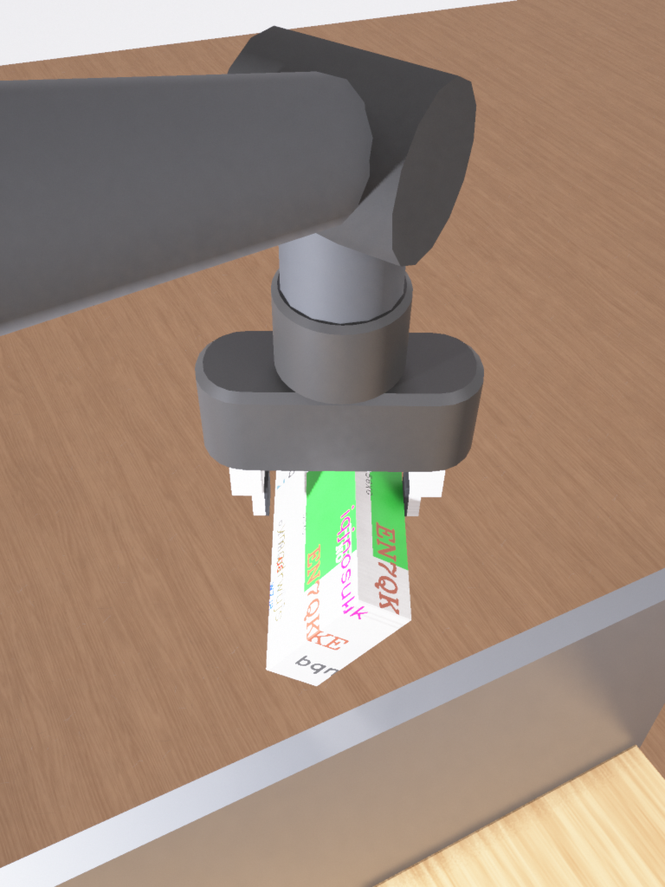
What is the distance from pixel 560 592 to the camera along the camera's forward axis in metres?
2.086

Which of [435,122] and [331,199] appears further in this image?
[435,122]

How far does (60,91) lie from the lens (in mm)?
225

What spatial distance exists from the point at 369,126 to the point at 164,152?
12.3cm

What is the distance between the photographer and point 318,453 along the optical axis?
0.486 m

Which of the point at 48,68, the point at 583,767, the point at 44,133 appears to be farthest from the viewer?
the point at 48,68

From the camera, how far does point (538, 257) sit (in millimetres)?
3132

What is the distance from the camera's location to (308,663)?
1.737 feet

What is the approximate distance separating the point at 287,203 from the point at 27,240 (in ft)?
0.373

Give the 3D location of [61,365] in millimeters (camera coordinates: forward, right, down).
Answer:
(2561, -741, -212)

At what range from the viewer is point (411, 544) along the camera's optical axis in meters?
2.164

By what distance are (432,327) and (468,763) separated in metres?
2.264

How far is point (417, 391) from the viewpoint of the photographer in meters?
0.461

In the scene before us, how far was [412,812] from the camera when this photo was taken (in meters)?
0.622

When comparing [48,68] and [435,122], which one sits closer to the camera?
[435,122]

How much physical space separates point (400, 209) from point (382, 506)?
222 mm

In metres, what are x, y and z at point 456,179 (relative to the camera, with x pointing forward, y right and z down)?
(0.396, 0.053, -0.112)
